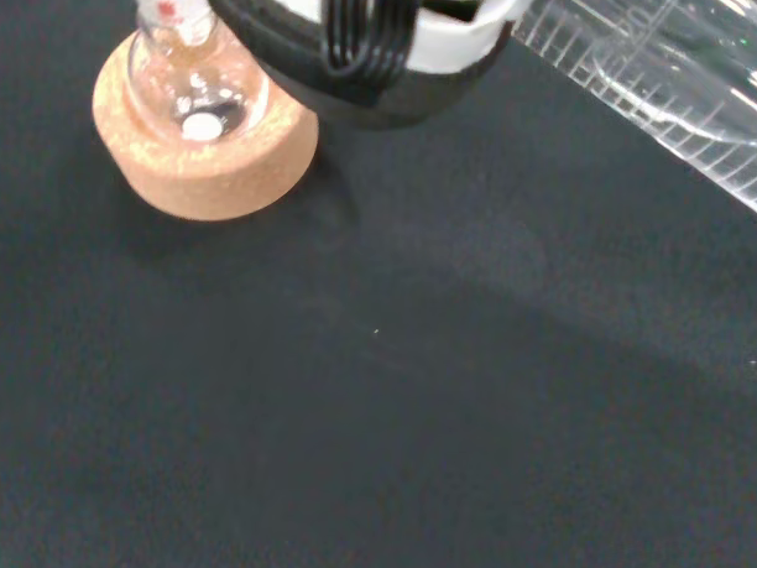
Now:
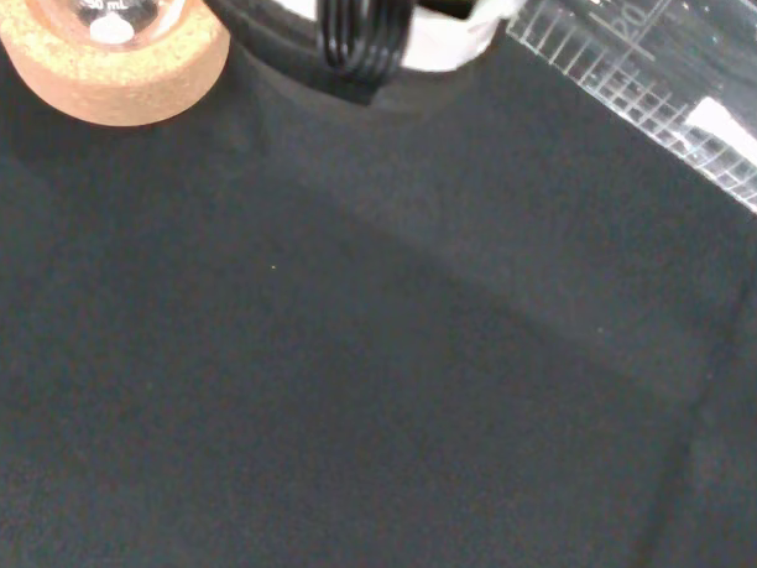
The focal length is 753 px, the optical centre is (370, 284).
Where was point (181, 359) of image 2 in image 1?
[289, 431]
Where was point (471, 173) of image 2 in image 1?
[573, 215]
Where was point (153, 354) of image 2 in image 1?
[263, 428]
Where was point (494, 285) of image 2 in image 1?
[614, 325]
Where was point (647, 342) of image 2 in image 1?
out of view
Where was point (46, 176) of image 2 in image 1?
[160, 272]
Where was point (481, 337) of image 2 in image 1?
[608, 381]
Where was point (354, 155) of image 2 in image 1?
[447, 214]
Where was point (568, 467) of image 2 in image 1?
[736, 521]
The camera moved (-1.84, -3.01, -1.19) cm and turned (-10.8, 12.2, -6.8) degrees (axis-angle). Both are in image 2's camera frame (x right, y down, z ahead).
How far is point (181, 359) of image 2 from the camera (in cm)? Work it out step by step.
In image 1: (289, 431)
Lens distortion: small
Without the rotation = (289, 431) rotated by (10.8, -12.2, 6.8) degrees = (114, 270)
Shift in y = 270 - 359 = -89 px
Pixels from centre = 270 - 284 = -14 px
Depth = (focal length × move down - pixels from centre × move ahead) / shift = (753 × (-3.01) - (-14) × (-1.19)) / (-89) = (-2266.53 - 16.66) / (-89) = -2283.19 / (-89) = 25.7 cm
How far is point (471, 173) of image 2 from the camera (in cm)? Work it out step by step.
In image 1: (573, 215)
Lens distortion: small
Without the rotation = (573, 215) rotated by (10.8, -12.2, 6.8) degrees = (427, 88)
Shift in y = 88 - 173 = -85 px
Pixels from centre = 88 - 284 = -196 px
Depth = (focal length × move down - pixels from centre × move ahead) / shift = (753 × (-3.01) - (-196) × (-1.19)) / (-85) = (-2266.53 - 233.24) / (-85) = -2499.77 / (-85) = 29.4 cm
